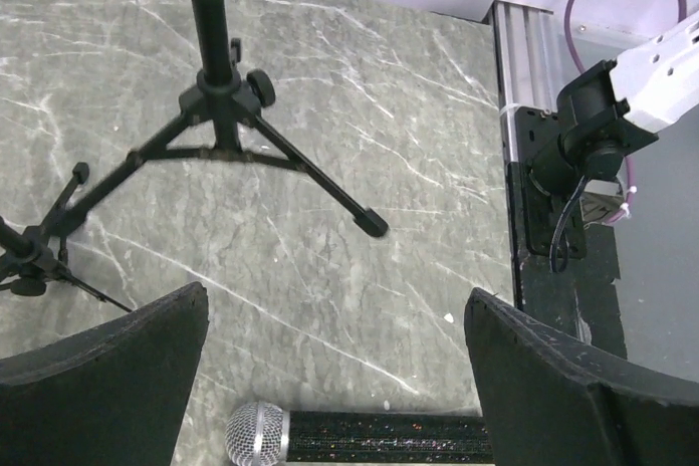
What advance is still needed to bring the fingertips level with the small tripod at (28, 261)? 4 in
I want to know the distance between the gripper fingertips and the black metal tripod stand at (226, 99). 5 in
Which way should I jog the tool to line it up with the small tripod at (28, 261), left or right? Left
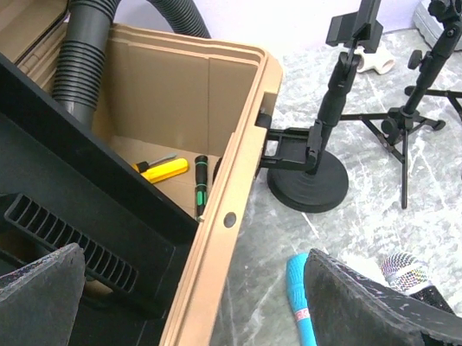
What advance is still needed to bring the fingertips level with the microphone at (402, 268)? 5 in
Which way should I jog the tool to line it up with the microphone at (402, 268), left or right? Right
